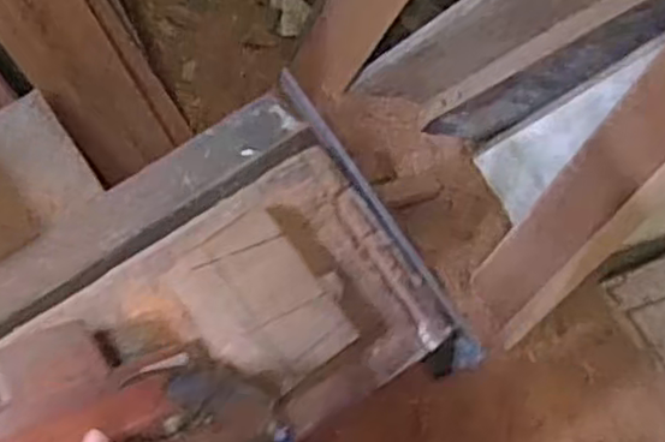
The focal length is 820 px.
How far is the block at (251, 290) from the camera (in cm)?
65.3
